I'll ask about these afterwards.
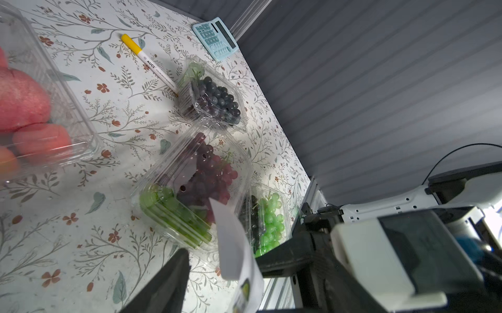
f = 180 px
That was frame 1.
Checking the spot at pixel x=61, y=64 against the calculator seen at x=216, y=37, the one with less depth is the spot at pixel x=61, y=64.
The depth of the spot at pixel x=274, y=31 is 30 in.
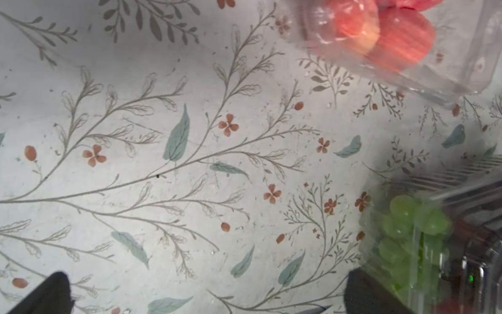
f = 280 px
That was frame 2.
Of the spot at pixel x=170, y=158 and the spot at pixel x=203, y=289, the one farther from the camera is the spot at pixel x=203, y=289.
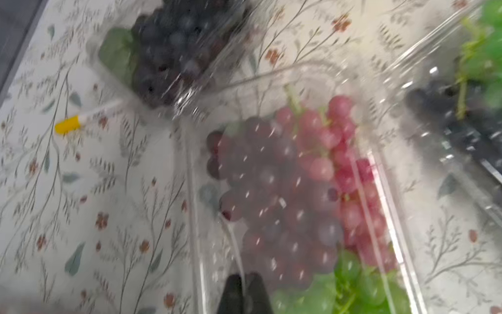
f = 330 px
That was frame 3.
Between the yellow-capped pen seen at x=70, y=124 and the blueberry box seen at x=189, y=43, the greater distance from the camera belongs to the yellow-capped pen.
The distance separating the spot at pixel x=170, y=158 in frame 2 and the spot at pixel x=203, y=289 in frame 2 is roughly 4 in.
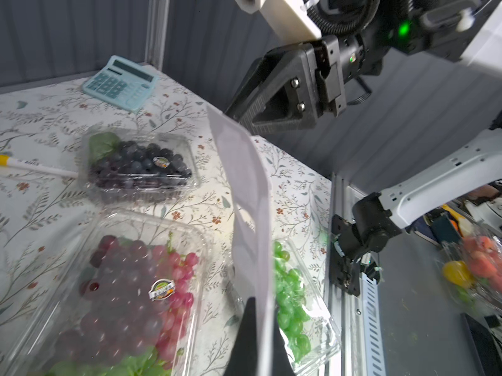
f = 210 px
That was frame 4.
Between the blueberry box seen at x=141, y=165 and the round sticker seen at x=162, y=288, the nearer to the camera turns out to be the round sticker.
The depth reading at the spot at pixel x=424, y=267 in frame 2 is 9 in.
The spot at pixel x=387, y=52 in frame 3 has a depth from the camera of 12 in.
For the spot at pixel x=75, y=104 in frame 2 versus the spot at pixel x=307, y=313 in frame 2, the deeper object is the spot at pixel x=307, y=313 in frame 2.
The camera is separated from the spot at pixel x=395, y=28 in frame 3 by 12 in.
